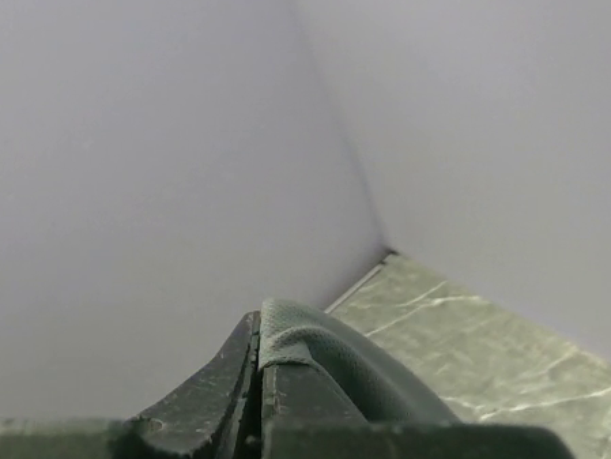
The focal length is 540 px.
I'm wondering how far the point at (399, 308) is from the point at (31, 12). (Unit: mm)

652 millimetres.

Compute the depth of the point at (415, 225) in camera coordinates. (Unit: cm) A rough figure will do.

88 centimetres.

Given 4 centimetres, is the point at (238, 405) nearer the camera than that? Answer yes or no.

No.

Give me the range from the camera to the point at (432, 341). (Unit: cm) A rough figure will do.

80 centimetres.

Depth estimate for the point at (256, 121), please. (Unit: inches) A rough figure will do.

31 inches.

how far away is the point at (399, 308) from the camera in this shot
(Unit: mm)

874 millimetres.

